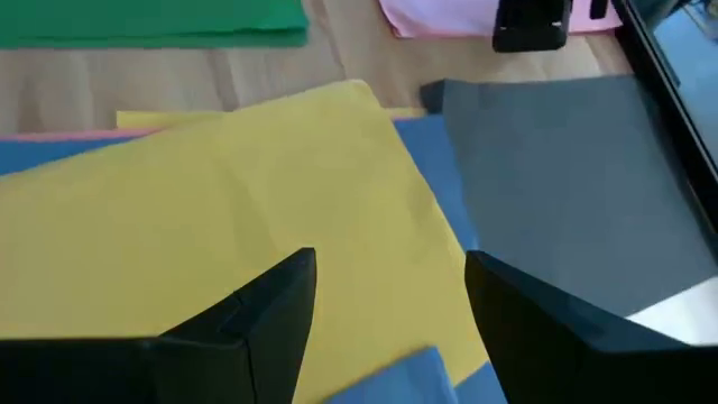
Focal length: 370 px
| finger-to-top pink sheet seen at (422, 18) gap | 0.300 m |
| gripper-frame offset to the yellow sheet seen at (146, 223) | left by 0.136 m / down by 0.030 m / forward by 0.098 m |
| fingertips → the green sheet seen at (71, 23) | 0.271 m |
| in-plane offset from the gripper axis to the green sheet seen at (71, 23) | left by 0.199 m / up by 0.083 m |
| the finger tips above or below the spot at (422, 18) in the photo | below |
